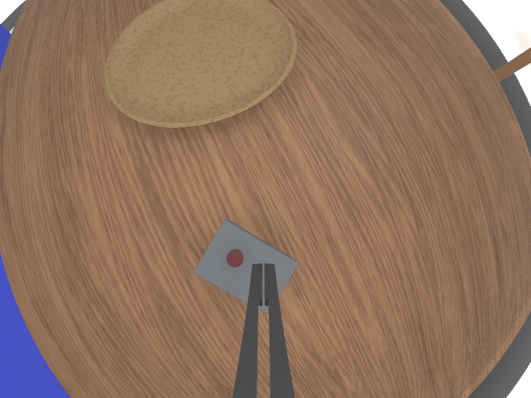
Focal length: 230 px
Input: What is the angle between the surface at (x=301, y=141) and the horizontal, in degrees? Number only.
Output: 0
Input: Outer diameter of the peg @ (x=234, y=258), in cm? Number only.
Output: 1.1
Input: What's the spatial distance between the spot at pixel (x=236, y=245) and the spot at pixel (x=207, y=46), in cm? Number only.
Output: 20.9
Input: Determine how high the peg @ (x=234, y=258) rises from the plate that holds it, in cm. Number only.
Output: 1.0
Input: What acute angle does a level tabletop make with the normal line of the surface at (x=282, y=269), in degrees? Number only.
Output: 90
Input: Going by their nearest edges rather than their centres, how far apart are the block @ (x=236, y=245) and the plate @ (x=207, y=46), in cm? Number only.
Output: 8.3
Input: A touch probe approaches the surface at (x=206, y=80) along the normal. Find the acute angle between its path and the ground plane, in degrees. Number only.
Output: 90
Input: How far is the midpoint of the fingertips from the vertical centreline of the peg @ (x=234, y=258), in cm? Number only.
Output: 1.6
